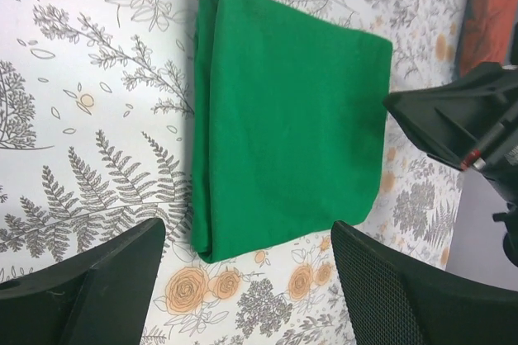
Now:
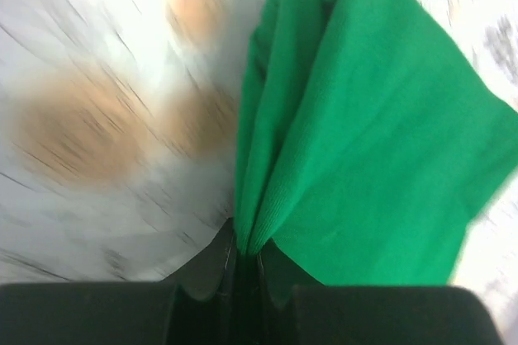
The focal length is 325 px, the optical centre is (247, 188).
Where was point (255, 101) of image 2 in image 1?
out of view
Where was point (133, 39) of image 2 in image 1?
out of view
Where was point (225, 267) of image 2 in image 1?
on the gripper
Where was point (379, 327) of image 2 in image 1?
on the gripper
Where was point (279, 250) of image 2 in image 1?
on the gripper
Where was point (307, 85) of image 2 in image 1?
out of view
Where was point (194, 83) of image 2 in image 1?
out of view
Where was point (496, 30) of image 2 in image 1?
out of view
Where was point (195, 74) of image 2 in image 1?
out of view
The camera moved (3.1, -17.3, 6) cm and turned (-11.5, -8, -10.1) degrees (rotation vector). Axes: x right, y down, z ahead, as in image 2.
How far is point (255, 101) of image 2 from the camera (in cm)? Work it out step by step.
In image 1: out of view, so can't triangulate
Depth by eye ≈ 12.7 cm
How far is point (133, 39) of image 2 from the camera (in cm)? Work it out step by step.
In image 1: out of view, so can't triangulate
Depth by eye ≈ 10.2 cm
